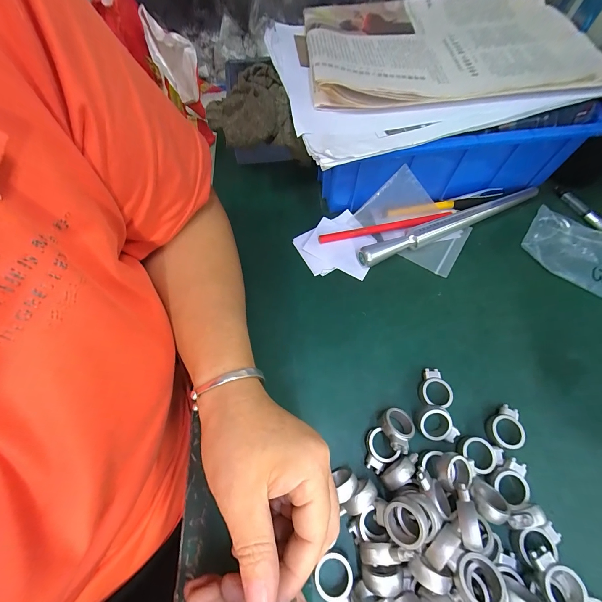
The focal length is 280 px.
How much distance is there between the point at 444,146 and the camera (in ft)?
0.880

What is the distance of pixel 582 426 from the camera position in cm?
24.0

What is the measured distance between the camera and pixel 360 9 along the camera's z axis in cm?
34.7

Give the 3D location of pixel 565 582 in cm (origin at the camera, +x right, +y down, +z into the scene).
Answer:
(17.7, 18.9, 19.1)

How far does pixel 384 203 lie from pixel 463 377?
196 mm

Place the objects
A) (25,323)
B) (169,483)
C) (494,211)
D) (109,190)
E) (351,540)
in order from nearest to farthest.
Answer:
(25,323) → (109,190) → (351,540) → (169,483) → (494,211)

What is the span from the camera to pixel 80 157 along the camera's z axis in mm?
133

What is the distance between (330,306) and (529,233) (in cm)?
23.7

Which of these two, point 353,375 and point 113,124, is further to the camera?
point 353,375

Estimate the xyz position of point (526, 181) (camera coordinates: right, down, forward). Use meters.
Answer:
(0.265, -0.140, 0.334)

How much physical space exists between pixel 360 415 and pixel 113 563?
0.809 feet

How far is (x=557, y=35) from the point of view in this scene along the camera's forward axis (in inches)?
11.92

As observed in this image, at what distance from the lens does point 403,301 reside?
290mm

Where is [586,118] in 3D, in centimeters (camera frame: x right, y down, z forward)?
(27.8, -17.8, 27.7)

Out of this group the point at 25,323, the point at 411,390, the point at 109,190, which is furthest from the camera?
the point at 411,390

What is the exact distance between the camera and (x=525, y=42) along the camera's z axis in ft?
0.978

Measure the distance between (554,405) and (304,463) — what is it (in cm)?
23.7

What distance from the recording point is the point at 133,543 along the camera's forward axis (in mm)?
253

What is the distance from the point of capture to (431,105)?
273 mm

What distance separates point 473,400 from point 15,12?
0.347 meters

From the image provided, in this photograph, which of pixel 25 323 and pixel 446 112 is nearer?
pixel 25 323

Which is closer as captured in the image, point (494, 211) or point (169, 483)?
point (169, 483)

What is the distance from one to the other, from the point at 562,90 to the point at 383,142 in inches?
6.61
